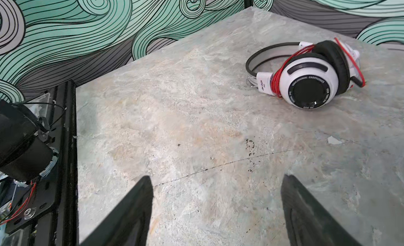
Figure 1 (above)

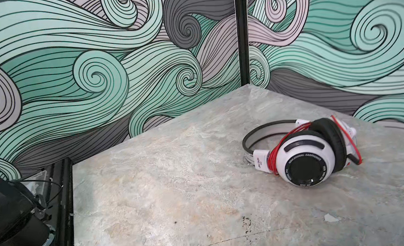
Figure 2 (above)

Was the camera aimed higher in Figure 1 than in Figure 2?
no
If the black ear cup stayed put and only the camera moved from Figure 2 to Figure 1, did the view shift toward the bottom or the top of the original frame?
the bottom
